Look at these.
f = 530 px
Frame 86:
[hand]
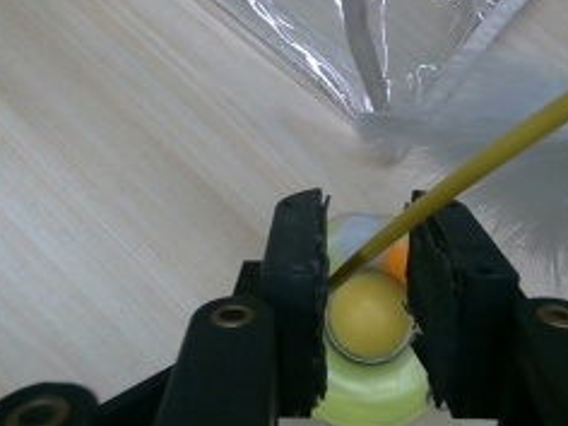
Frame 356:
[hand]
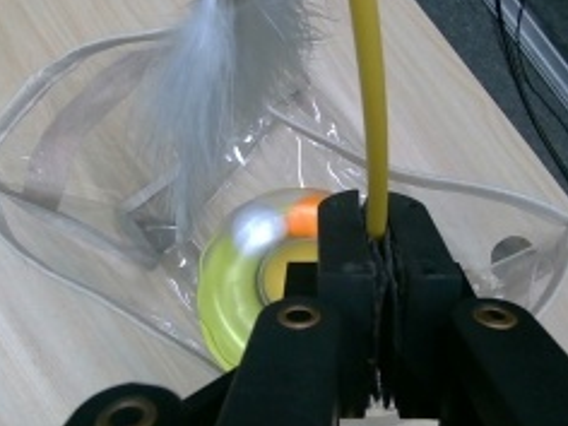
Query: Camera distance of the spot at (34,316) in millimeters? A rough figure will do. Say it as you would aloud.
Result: Four hundred twenty-one millimetres.
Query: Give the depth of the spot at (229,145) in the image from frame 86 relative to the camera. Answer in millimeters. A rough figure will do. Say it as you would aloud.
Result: Two hundred seventy-five millimetres.
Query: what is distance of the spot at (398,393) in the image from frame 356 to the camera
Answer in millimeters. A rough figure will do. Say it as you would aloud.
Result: Eighty-one millimetres.
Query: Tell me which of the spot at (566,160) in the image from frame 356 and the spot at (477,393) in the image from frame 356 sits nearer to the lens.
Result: The spot at (477,393) in the image from frame 356.
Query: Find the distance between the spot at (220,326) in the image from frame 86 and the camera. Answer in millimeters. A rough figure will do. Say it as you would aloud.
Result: Seventy-two millimetres.
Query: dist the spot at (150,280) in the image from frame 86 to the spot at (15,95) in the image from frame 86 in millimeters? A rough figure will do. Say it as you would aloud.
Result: One hundred twenty-four millimetres.
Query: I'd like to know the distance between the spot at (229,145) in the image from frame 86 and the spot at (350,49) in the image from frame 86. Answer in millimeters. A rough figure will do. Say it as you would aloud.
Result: Eighty-three millimetres.
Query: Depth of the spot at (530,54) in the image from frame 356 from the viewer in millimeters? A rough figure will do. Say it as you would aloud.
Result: One thousand two hundred twenty millimetres.
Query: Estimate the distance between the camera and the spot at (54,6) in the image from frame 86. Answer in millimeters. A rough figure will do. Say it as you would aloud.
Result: Two hundred ninety-two millimetres.
